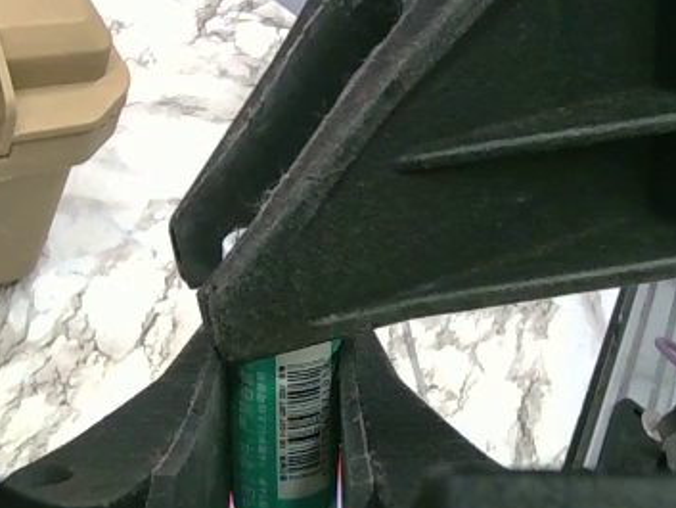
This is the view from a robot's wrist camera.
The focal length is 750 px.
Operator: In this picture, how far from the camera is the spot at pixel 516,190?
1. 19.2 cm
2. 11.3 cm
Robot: 2
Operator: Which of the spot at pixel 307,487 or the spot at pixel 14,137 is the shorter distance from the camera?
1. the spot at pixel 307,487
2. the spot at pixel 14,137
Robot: 1
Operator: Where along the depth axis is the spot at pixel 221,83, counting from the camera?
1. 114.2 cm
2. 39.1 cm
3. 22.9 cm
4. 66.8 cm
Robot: 4
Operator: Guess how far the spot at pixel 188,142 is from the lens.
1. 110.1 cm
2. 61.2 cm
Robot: 2
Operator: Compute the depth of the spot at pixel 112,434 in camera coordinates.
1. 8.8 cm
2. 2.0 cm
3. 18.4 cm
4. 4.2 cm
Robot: 1
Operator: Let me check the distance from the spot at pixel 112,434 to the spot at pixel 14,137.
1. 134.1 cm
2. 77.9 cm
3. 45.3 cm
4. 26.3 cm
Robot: 4
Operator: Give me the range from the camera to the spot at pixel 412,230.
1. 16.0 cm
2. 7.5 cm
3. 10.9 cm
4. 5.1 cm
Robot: 3
